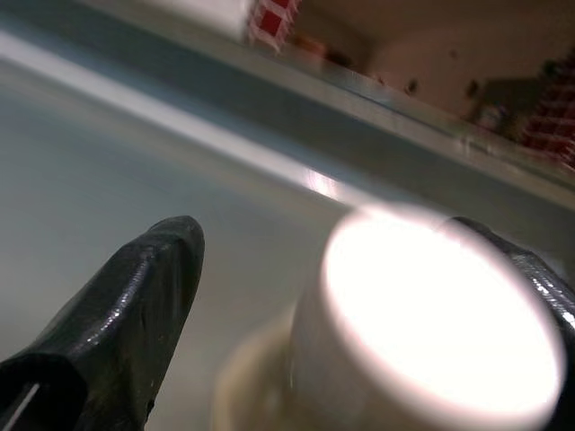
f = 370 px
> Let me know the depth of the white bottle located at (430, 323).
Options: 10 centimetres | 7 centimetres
7 centimetres
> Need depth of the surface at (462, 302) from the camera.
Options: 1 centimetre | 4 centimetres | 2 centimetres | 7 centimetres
7 centimetres
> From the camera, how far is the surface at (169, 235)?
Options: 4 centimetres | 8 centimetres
8 centimetres
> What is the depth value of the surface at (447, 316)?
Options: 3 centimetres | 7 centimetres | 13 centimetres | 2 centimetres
7 centimetres
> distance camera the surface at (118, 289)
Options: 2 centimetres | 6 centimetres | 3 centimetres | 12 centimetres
6 centimetres
